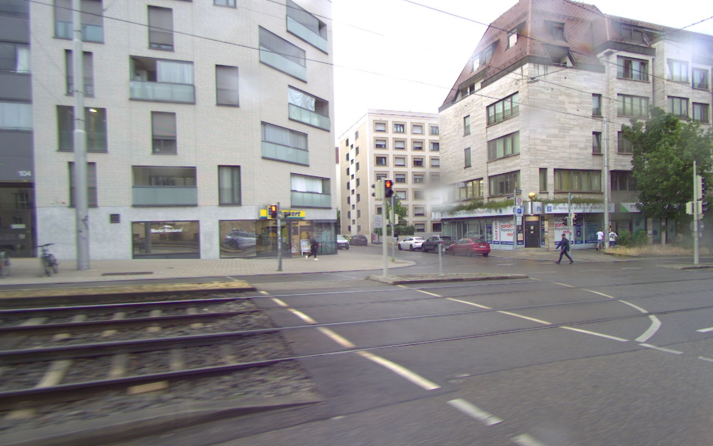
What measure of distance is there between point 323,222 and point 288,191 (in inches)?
765

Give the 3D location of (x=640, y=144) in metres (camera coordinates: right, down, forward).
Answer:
(22.83, -6.03, 31.20)

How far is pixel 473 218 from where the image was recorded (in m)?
39.9

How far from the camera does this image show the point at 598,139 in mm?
33870

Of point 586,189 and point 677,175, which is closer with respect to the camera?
point 677,175

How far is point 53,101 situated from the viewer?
68.8 ft

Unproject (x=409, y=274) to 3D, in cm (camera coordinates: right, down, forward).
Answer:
(161, 152, 1191)

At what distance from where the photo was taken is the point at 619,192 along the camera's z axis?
114ft

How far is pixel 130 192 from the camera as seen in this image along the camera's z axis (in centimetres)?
2182

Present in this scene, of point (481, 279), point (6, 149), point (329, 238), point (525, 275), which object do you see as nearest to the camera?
point (481, 279)

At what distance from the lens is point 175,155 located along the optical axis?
74.1 feet

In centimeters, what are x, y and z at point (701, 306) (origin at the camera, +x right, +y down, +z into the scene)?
(751, 175, 837)

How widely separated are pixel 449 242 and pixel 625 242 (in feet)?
43.1

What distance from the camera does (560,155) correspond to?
3231 centimetres

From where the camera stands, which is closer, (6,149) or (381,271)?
(381,271)

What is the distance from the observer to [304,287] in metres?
9.16

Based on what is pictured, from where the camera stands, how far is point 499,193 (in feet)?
114

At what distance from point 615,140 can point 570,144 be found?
14.9 ft

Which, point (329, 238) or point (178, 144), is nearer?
point (178, 144)

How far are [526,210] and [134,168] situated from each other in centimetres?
2939

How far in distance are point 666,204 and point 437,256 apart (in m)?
26.0

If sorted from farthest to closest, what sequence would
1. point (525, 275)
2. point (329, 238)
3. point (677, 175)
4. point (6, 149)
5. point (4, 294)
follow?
point (329, 238) → point (677, 175) → point (6, 149) → point (525, 275) → point (4, 294)

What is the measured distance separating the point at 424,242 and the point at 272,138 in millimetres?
18377
